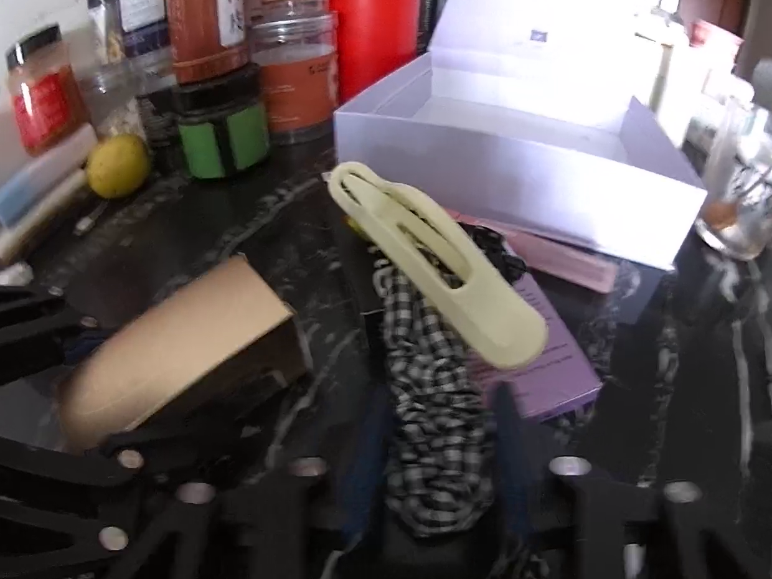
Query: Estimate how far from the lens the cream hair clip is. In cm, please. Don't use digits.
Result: twelve centimetres
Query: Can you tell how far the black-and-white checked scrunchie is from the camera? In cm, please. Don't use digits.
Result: eleven centimetres
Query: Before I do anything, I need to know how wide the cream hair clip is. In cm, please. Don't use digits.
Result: two centimetres
